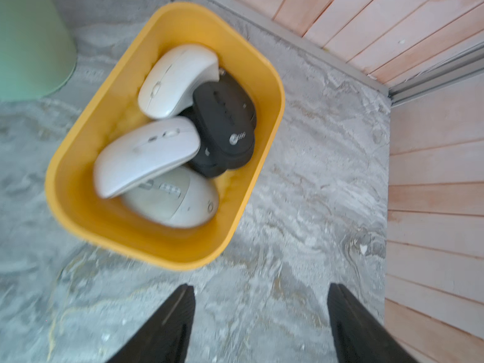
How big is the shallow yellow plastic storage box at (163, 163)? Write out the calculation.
True size ≈ 24.8 cm
Edge pixels: (109, 248), (244, 39)
Apparent size = √((244 − 109)² + (248 − 39)²) = 249 px
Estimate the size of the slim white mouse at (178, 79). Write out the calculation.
True size ≈ 10.5 cm
Edge pixels: (143, 112), (210, 49)
Apparent size = √((210 − 143)² + (112 − 49)²) = 92 px
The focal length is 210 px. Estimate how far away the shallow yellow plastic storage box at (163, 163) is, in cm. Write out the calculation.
Distance = focal length × true size ÷ apparent size = 210 × 24.8 ÷ 249 = 20.9 cm
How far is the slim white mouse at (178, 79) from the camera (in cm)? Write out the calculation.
Distance = focal length × true size ÷ apparent size = 210 × 10.5 ÷ 92 = 24.0 cm
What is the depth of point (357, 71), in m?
0.46
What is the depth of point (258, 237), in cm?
31.1
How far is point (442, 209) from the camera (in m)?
0.41
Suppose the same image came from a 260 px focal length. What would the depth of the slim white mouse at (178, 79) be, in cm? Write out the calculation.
Distance = focal length × true size ÷ apparent size = 260 × 10.5 ÷ 92 = 29.7 cm
